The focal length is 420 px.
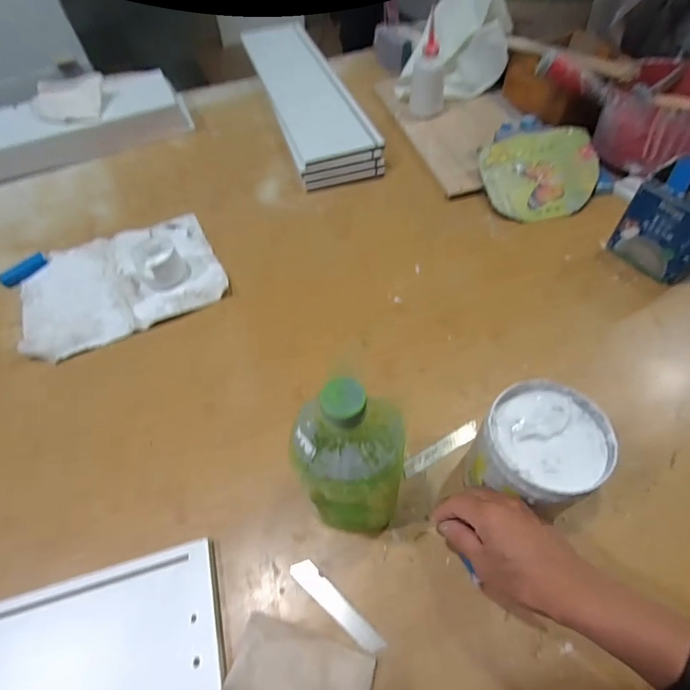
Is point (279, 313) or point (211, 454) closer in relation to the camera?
point (211, 454)

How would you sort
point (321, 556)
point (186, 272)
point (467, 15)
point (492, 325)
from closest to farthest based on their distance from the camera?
point (321, 556)
point (492, 325)
point (186, 272)
point (467, 15)

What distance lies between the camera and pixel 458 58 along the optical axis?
84.4 cm

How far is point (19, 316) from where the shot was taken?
23.01 inches

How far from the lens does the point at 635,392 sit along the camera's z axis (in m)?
0.477

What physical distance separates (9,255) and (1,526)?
1.429ft

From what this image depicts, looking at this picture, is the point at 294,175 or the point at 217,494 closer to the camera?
the point at 217,494

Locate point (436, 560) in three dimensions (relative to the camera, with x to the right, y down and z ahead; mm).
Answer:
(87, 203, 396)

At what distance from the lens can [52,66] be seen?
1.602m

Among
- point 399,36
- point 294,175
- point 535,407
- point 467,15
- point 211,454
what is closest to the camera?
point 535,407

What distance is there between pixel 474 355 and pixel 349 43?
160.6 centimetres

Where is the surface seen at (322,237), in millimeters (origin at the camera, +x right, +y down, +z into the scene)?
(-35, -167, 653)

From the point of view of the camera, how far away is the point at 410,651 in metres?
0.361

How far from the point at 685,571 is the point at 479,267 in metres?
0.408

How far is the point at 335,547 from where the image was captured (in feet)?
1.341

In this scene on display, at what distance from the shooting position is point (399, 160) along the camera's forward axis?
29.51 inches

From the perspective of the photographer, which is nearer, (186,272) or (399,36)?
(186,272)

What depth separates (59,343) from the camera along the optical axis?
0.552 metres

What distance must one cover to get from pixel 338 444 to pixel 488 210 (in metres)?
0.534

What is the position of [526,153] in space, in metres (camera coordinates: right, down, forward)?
(0.297, -0.314, 0.688)

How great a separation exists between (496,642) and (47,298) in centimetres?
69.1

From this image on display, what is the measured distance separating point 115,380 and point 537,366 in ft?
1.715

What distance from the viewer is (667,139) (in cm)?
61.3
